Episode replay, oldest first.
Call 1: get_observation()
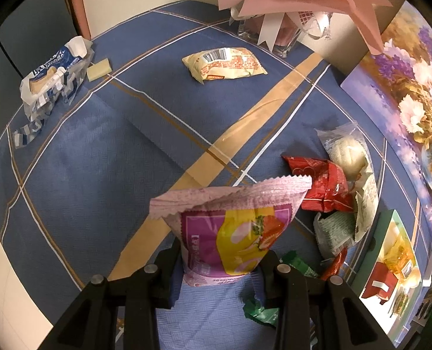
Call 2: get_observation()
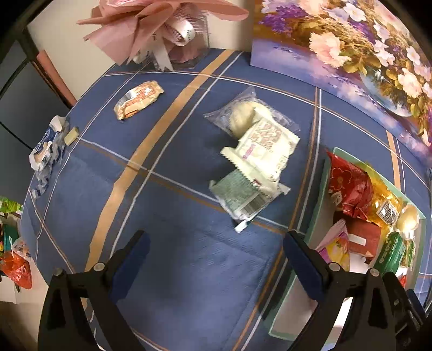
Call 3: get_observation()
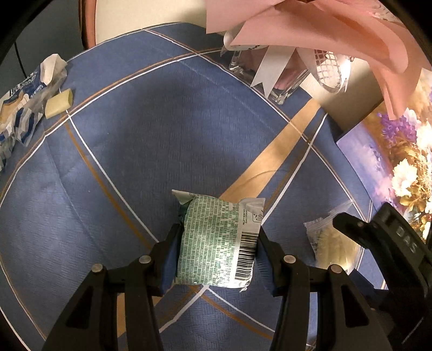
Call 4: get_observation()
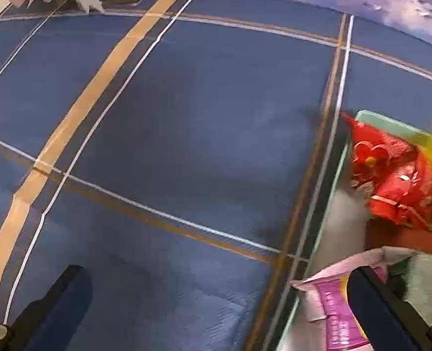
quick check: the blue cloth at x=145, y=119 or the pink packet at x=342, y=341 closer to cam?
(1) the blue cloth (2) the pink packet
(2) the pink packet
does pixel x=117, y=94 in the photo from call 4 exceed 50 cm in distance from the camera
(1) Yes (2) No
(2) No
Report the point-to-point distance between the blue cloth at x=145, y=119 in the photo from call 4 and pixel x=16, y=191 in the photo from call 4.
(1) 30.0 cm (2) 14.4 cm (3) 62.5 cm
(2) 14.4 cm
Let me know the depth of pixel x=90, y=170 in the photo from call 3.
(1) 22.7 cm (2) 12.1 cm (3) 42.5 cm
(2) 12.1 cm
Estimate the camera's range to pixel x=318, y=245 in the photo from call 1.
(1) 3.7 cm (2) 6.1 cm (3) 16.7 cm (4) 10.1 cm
(3) 16.7 cm
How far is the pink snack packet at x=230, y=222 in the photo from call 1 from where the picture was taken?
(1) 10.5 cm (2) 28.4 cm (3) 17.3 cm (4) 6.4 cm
(4) 6.4 cm
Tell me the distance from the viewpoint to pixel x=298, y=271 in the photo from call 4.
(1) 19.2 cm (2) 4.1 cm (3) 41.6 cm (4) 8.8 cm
(1) 19.2 cm
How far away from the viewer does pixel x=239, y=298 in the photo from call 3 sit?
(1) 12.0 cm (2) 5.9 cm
(1) 12.0 cm
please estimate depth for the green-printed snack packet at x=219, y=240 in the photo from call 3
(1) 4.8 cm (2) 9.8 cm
(2) 9.8 cm
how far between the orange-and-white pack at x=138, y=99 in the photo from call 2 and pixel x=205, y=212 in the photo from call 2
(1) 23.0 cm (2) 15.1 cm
(1) 23.0 cm
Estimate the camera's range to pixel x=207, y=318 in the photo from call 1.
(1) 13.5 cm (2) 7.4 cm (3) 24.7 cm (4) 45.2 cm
(1) 13.5 cm
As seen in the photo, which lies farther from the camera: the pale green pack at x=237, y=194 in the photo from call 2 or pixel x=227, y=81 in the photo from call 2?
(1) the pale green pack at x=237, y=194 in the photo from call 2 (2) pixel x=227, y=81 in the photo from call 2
(2) pixel x=227, y=81 in the photo from call 2
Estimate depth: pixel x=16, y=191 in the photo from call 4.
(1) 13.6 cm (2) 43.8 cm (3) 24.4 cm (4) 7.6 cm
(3) 24.4 cm
